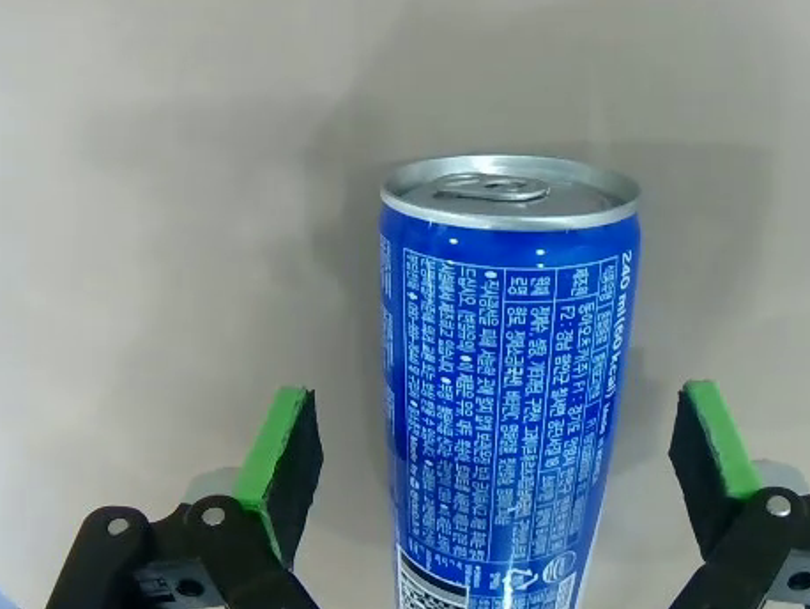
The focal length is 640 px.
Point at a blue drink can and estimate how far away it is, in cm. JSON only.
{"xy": [508, 314], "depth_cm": 10.7}
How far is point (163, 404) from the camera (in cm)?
17.7
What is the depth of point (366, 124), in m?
0.15
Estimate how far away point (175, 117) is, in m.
0.15
